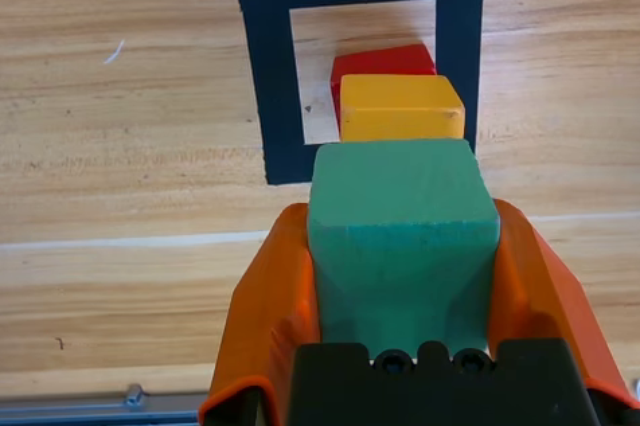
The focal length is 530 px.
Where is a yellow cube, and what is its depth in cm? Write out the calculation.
Location: (385, 106)
Edges: (340, 108), (463, 108)
Span in pixels = 463 - 340 = 123 px
Actual span ≈ 3.8 cm
Distance = focal length · actual span / span in pixels = 530 · 3.8 / 123 = 16.4 cm
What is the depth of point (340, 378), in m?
0.07
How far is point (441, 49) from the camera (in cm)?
23.3
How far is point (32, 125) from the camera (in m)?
0.25
